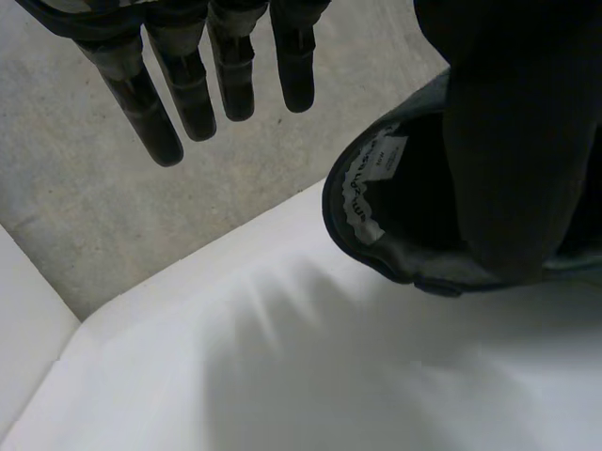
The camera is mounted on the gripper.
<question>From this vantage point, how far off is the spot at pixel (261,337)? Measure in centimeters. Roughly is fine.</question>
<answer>22 centimeters.</answer>
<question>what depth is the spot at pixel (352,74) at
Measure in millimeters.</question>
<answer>516 millimeters.</answer>
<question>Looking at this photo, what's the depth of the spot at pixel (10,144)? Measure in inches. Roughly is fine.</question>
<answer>17 inches.</answer>
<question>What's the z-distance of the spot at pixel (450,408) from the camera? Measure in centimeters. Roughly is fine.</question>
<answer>12 centimeters.</answer>
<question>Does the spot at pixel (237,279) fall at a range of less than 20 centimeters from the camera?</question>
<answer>No.</answer>
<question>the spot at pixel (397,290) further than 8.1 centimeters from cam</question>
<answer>Yes.</answer>
